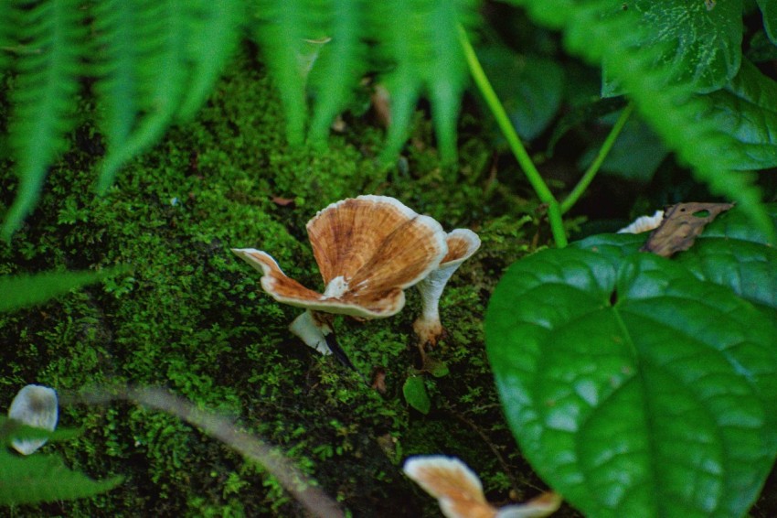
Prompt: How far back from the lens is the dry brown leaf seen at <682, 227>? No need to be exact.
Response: 26 cm, roughly.

